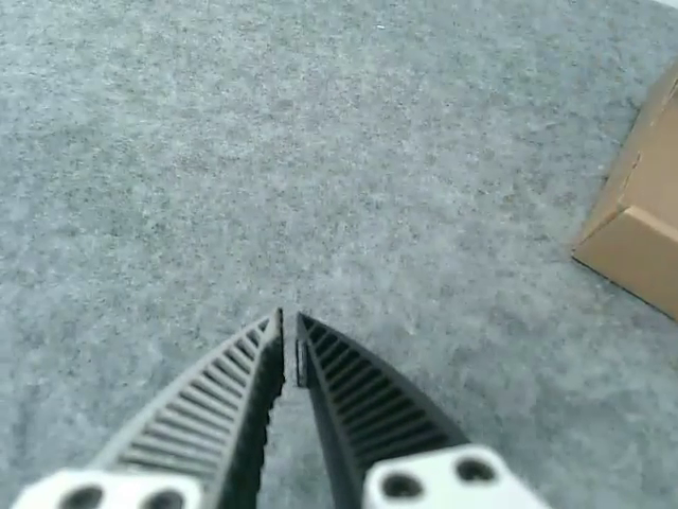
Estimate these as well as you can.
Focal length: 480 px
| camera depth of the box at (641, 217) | 7.6 inches |
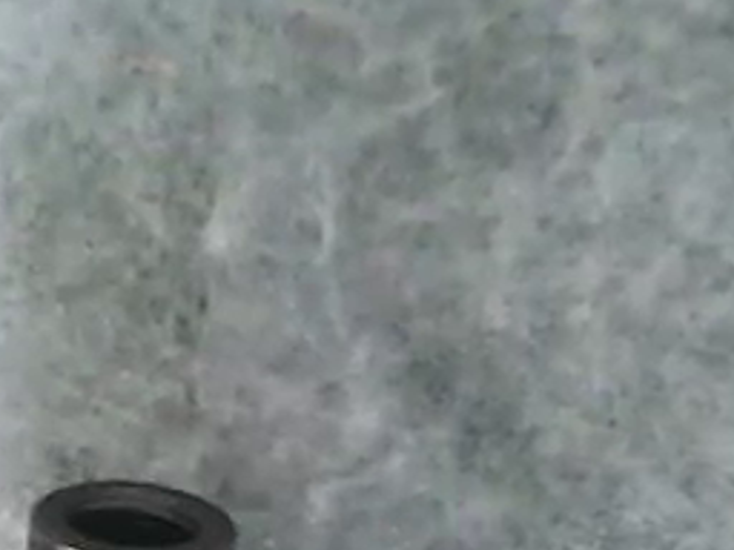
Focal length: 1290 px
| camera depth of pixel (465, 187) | 4.9 inches |
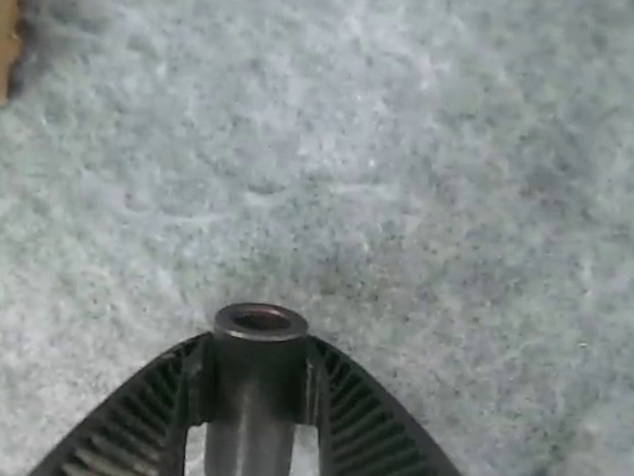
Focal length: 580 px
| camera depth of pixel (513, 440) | 5.3 inches |
